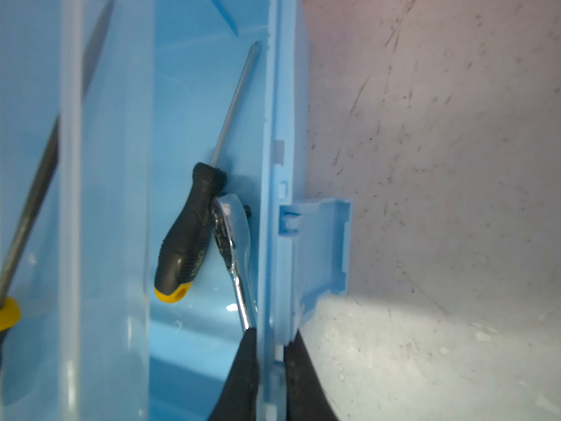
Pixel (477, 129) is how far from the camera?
Its depth is about 12.3 centimetres.
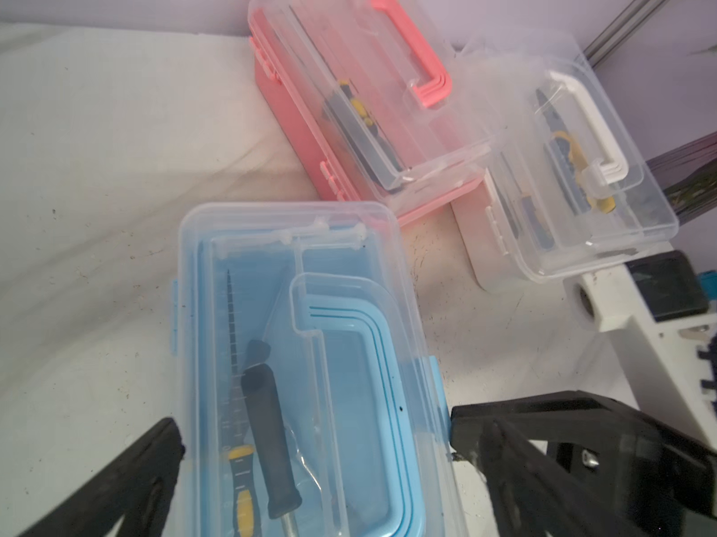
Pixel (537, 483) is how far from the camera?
Its depth is about 7.5 centimetres.
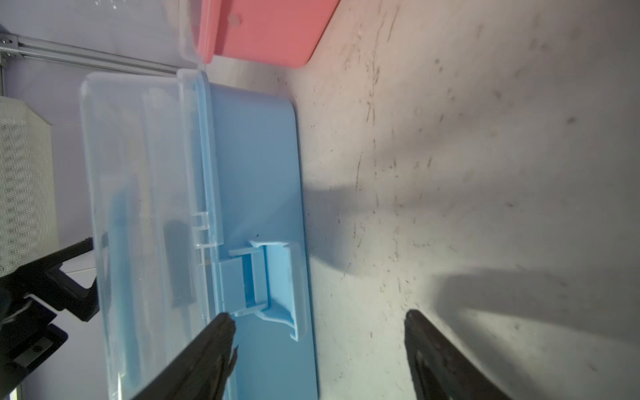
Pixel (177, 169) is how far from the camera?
Its depth is about 13.8 centimetres.
